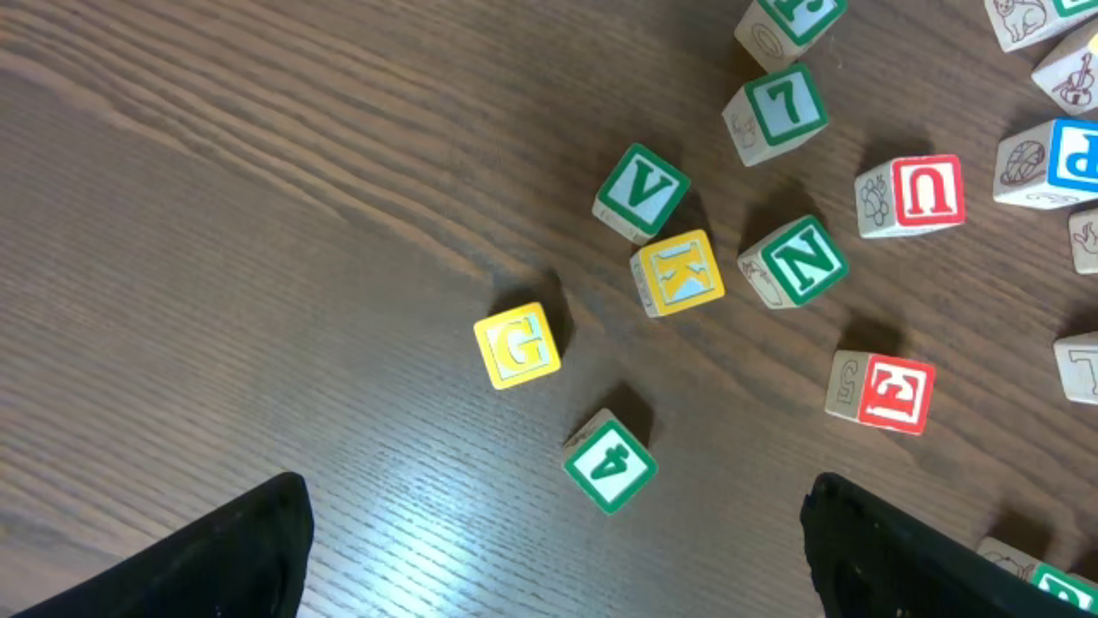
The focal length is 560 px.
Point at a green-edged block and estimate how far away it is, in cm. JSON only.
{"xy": [611, 466], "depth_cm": 23.3}
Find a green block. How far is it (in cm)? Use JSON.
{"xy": [802, 256], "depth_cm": 23.6}
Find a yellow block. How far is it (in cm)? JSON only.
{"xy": [517, 344], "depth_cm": 23.4}
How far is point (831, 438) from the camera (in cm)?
26.4
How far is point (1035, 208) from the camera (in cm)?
26.7
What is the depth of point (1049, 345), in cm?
26.5
